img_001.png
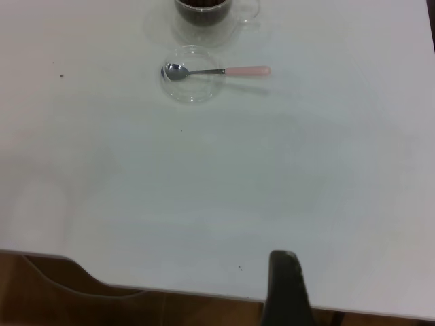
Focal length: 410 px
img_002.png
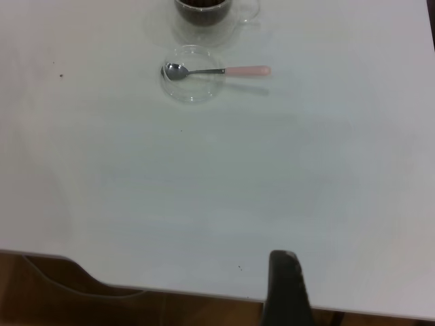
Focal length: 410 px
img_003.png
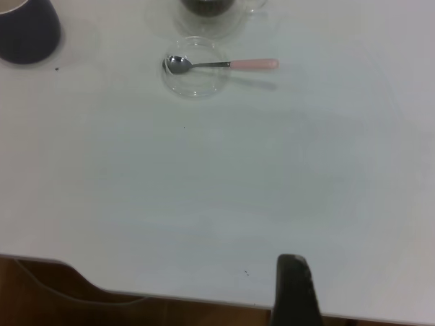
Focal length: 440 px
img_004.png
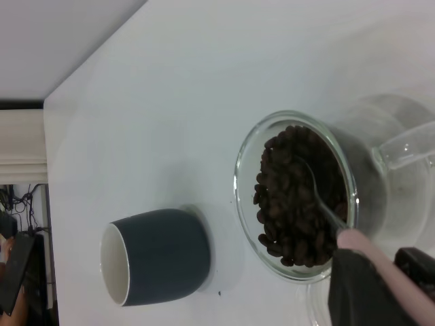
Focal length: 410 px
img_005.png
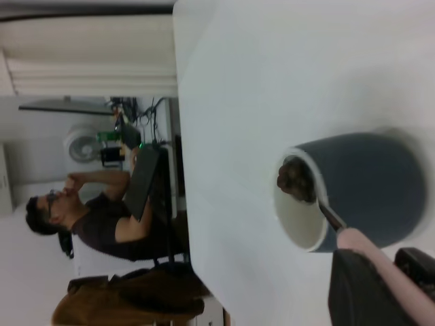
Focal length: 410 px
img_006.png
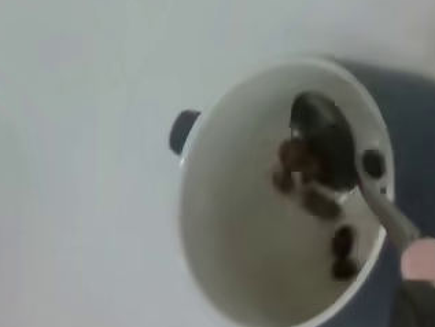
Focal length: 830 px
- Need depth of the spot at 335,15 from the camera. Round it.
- 0.35 m
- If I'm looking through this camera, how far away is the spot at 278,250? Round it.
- 0.26 m
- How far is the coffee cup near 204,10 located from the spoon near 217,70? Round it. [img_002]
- 0.08 m
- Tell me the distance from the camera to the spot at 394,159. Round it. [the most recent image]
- 0.21 m
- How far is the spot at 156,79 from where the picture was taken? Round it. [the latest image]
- 0.42 m
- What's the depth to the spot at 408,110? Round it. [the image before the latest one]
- 0.32 m
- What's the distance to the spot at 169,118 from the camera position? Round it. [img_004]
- 0.48 m
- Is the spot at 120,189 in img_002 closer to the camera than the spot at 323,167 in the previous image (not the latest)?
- no
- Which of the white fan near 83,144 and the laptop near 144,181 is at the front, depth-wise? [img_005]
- the laptop
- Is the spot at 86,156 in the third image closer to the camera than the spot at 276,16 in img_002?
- yes
